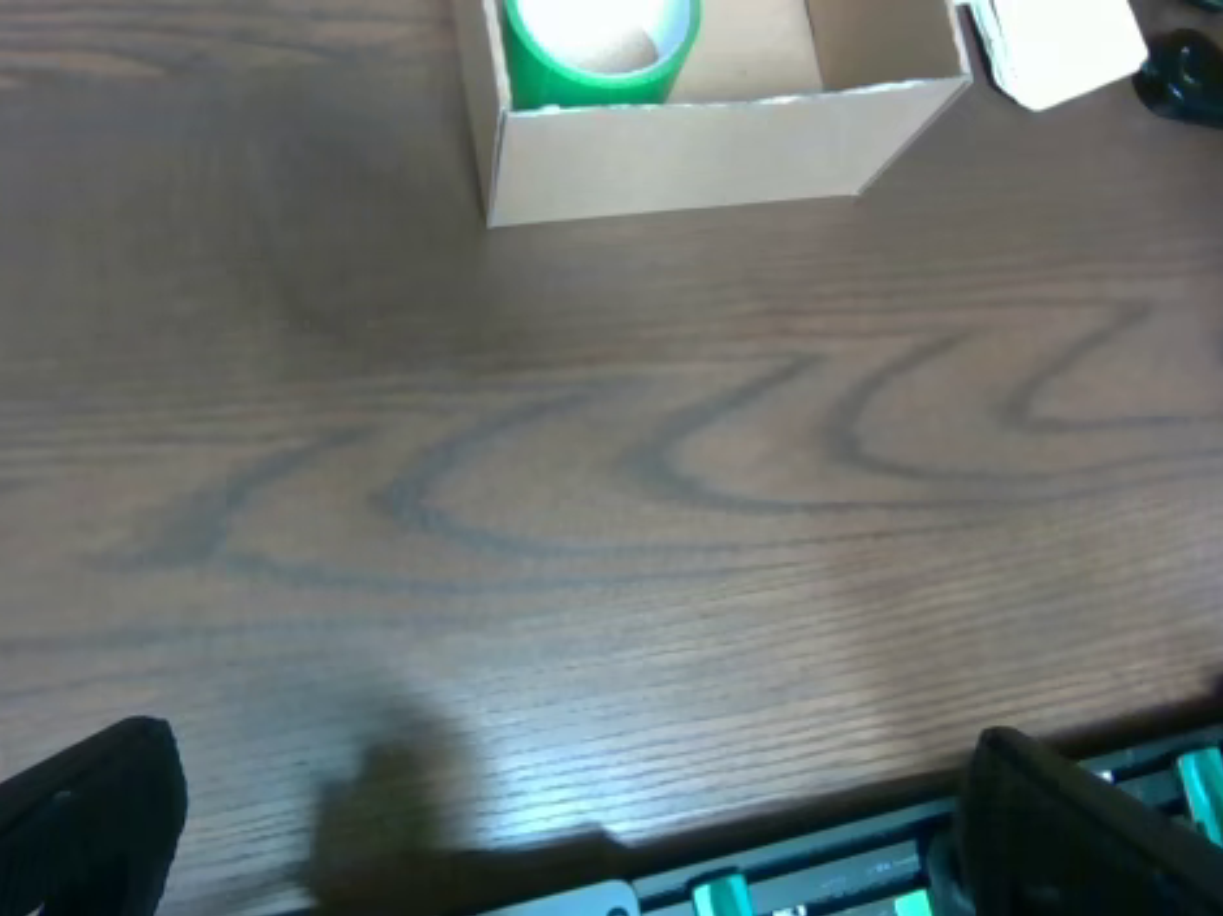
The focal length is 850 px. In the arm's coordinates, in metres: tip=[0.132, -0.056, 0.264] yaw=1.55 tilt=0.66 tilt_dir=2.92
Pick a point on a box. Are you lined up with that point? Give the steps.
Box: pixel (719, 147)
Spot straight below the gripper: (464, 663)
Error right in the picture: about 0.095 m
Error up in the picture: about 0.212 m
Picture right, in the arm's axes = (cos(yaw), sin(yaw)) = (cos(1.55), sin(1.55)) = (0.021, 1.000)
Picture up, in the arm's axes = (-sin(yaw), cos(yaw)) = (-1.000, 0.021)
Move = error right * picture right + error up * picture up = 0.095 * (0.021, 1.000) + 0.212 * (-1.000, 0.021) = (-0.210, 0.099) m
Goal = tip + move = (0.132, -0.056) + (-0.210, 0.099) = (-0.078, 0.043) m
Length of the move = sqrt((-0.210)^2 + 0.099^2) = 0.232 m
Lined up (within 0.02 m)? 0.232 >= 0.02, so no
